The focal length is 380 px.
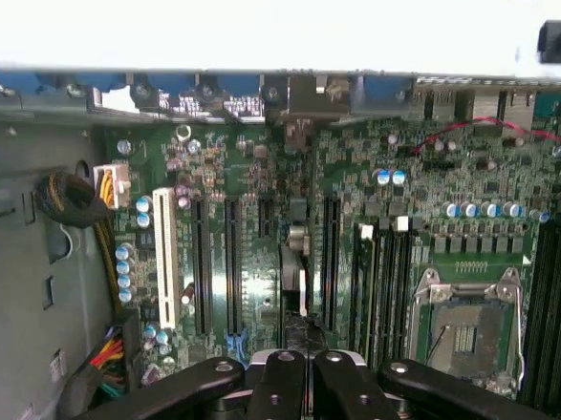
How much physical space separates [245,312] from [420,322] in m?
0.119

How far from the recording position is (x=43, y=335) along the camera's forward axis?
0.177 meters

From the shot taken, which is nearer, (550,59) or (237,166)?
(550,59)

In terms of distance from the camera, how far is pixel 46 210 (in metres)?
0.169

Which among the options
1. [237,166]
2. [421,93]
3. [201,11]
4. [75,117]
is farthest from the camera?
[237,166]

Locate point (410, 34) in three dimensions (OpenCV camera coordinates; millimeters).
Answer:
(27, -37, 78)

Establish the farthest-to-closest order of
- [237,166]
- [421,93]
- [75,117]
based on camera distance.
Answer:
[237,166], [421,93], [75,117]

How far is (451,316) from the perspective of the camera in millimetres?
252

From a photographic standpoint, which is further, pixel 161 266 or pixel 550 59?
pixel 161 266

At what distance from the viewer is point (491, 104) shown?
0.662ft

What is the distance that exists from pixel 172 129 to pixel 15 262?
110 millimetres

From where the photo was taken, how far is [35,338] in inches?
6.76

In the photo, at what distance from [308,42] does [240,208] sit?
0.536ft

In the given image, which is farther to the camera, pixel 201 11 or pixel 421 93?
pixel 421 93

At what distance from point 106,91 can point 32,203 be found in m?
0.089

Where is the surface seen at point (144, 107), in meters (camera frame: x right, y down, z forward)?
(-0.044, -0.033, 0.121)

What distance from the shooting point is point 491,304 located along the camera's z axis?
0.825 ft

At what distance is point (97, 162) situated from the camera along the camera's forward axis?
229 millimetres

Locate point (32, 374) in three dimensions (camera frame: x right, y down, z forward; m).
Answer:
(-0.112, 0.074, 0.169)

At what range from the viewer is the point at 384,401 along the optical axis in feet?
0.272

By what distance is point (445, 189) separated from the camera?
9.39 inches

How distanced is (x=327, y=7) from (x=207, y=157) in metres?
0.164

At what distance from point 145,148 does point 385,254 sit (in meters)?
0.164
